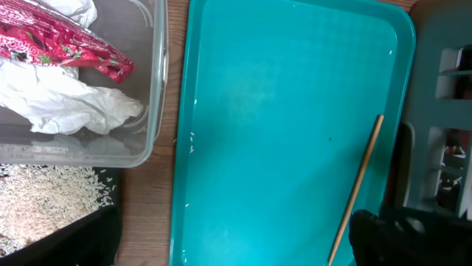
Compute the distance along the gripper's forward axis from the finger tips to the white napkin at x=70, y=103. About 16.2 cm along the axis.
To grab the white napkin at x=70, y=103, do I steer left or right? Looks like left.
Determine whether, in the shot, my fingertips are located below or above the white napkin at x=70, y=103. The fingertips appear below the white napkin at x=70, y=103 in the shot.
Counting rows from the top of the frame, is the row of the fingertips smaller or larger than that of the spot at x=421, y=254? The row number is smaller for the fingertips.
